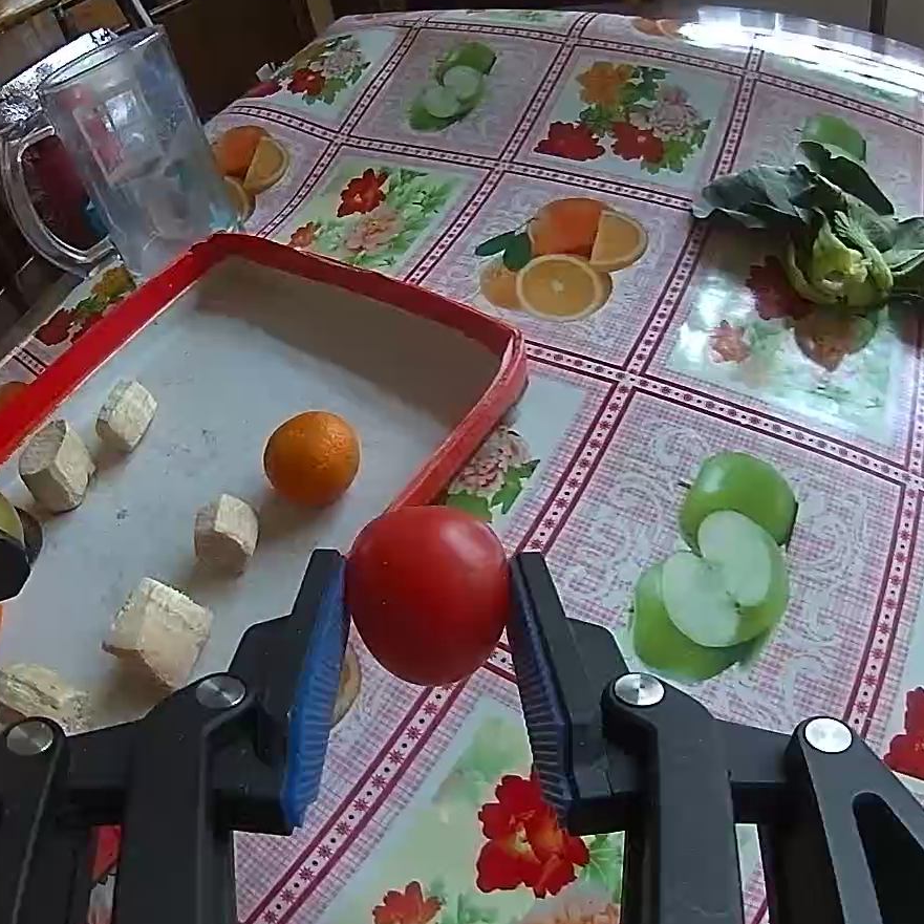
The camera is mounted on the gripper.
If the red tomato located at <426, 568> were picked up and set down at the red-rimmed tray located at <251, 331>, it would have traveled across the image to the left.
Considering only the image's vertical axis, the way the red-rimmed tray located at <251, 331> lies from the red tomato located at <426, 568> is up.
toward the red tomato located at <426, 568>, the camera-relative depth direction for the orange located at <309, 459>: closer
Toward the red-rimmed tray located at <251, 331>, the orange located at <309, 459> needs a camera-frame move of 47mm to the left, 56mm up and 95mm forward.
